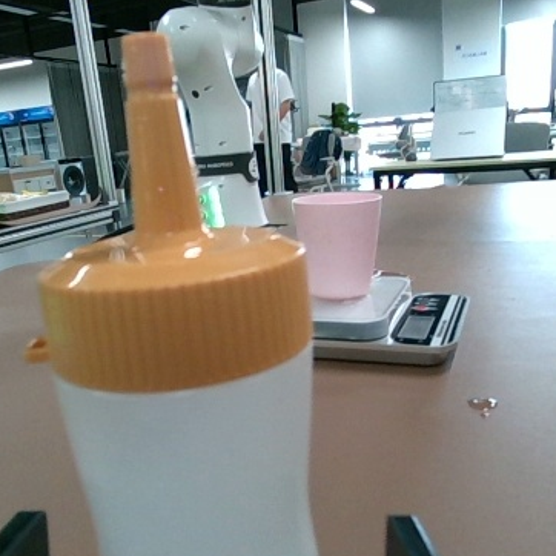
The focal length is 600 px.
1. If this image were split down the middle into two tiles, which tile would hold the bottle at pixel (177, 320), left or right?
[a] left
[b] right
a
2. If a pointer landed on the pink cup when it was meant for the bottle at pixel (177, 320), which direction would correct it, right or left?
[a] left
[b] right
a
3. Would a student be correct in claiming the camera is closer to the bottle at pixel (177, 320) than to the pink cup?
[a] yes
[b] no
a
